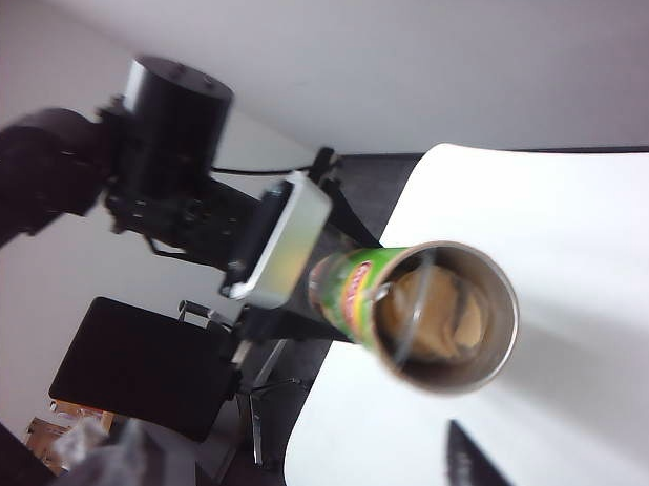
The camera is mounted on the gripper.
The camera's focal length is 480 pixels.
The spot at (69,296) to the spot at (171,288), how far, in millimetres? Close to 521 mm.
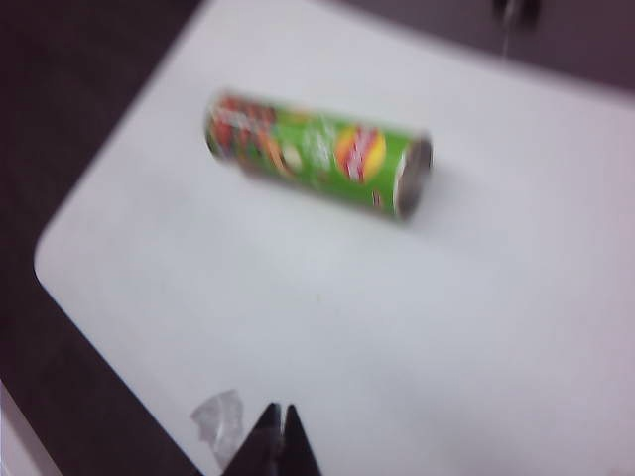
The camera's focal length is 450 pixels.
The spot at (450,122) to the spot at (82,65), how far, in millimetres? Close to 1901 mm.
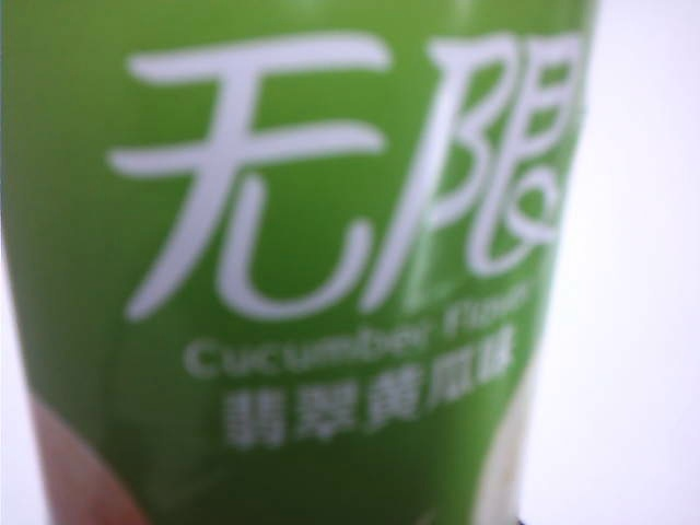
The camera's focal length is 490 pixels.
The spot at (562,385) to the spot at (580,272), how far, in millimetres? Close to 49 mm.
